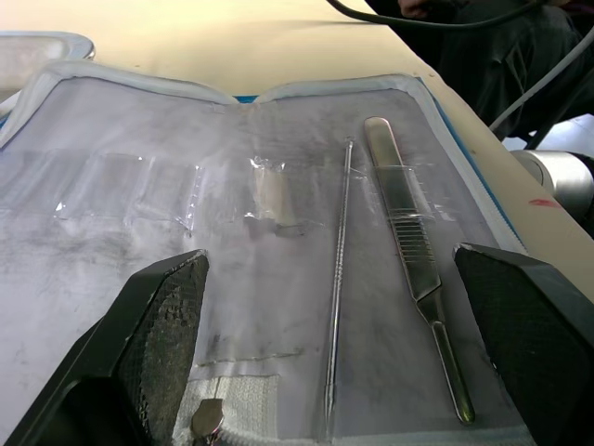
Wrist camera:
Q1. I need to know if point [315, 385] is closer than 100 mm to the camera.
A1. Yes

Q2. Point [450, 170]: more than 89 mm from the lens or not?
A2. Yes

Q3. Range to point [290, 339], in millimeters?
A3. 85 mm

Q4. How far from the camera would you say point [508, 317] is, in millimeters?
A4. 74 mm

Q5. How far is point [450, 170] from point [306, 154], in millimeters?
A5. 51 mm

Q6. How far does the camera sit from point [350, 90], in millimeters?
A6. 172 mm

